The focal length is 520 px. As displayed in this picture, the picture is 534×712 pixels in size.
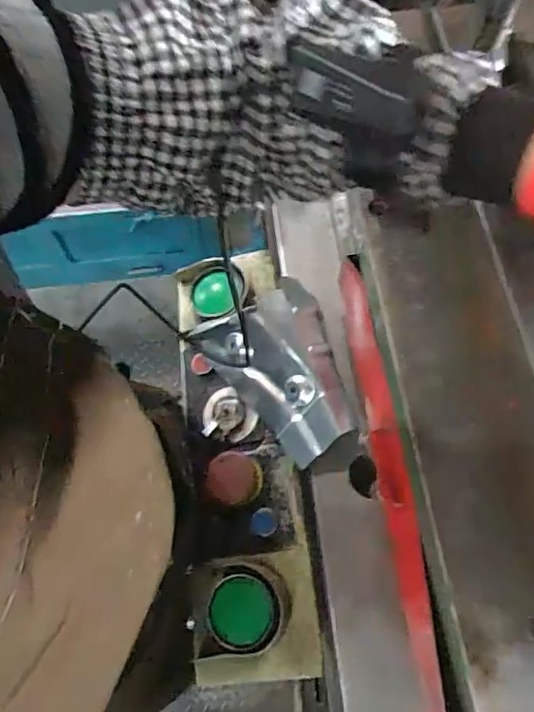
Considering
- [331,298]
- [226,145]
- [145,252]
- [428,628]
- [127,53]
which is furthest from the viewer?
[145,252]

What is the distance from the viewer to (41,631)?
25.7 cm

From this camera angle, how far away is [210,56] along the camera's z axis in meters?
0.269

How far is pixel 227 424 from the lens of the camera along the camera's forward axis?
605 millimetres

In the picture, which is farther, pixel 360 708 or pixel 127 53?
pixel 360 708

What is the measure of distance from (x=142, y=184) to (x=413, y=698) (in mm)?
508

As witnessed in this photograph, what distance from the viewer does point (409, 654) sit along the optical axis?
1.647 ft

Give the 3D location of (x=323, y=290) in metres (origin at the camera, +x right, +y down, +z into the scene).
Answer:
(0.070, -0.082, 0.648)

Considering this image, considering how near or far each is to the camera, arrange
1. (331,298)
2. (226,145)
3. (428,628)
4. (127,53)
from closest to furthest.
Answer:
1. (127,53)
2. (226,145)
3. (428,628)
4. (331,298)

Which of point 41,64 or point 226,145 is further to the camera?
point 226,145

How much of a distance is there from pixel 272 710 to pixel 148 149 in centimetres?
122.0

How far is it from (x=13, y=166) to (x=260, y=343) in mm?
395

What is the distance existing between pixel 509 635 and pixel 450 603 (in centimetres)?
4.5

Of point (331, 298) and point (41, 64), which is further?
point (331, 298)

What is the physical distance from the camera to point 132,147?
26.3cm

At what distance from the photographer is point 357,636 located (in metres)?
0.521

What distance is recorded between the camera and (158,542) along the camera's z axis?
1.209 feet

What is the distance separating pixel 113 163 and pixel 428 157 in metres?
0.161

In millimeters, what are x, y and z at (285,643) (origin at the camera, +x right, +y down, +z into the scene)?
(19, 295, 532)

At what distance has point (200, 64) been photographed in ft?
0.873

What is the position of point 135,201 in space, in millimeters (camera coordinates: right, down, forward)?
(-75, -88, 296)

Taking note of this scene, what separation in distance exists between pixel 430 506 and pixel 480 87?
0.319 m

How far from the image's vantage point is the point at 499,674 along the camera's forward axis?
14.79 inches
